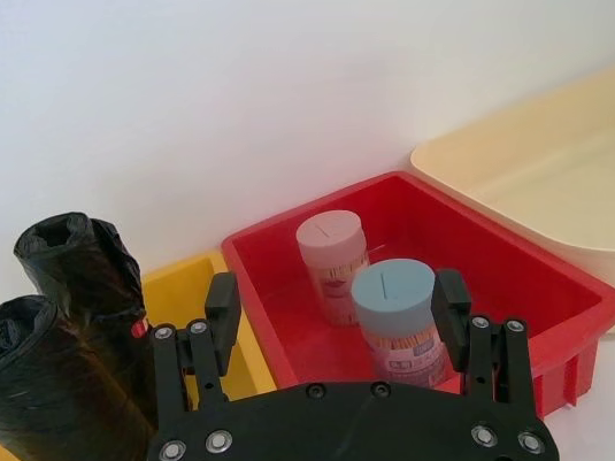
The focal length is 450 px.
13 centimetres: is the surface at (37, 248) farther than that from the camera?
Answer:
Yes.
Out of the surface at (579, 104) and the surface at (223, 247), which one is the farther away?
Answer:
The surface at (579, 104).
Work out which of the surface at (506, 266) and the surface at (192, 268) is closer to the camera.
Answer:
The surface at (506, 266).
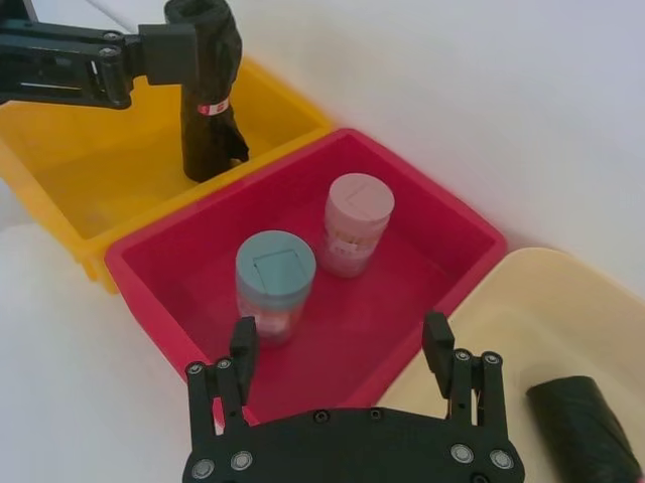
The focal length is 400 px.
66 centimetres: is the surface at (186, 409) farther than that from the camera?
Answer:
No.
Out of the surface at (571, 202) and the surface at (67, 144), which one is the farther away?
Answer:
The surface at (67, 144).
Work out which of the surface at (424, 141) and the surface at (630, 248) is closer to the camera.
Answer:
The surface at (630, 248).
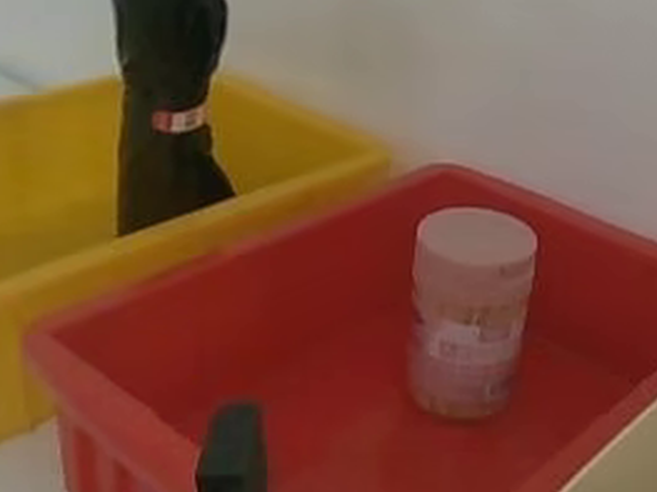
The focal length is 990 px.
100 centimetres: is the surface at (443, 350) farther than that from the camera?
Answer:
No.
Out of the surface at (181, 310) and the surface at (540, 280), which one is the farther away?
Answer:
The surface at (540, 280).
Work out which of the surface at (535, 448) and the surface at (395, 198) is closer to the camera.
Answer:
The surface at (535, 448).
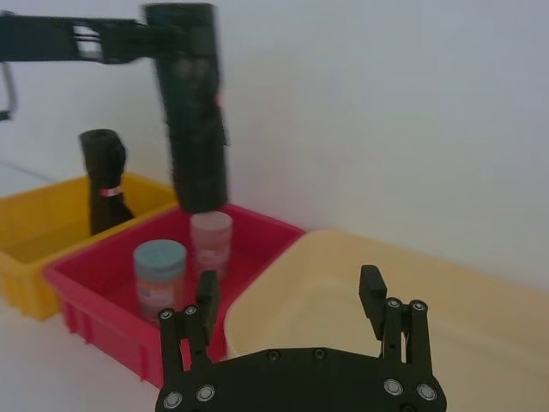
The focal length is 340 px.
70 centimetres: is the surface at (113, 333) farther than that from the camera?
Answer:
No.
Out of the surface at (155, 206) and the surface at (211, 27), which one is the farther away?
Answer:
The surface at (155, 206).
Work out which of the surface at (508, 331) and the surface at (169, 113) is closer to the camera.
Answer:
The surface at (169, 113).
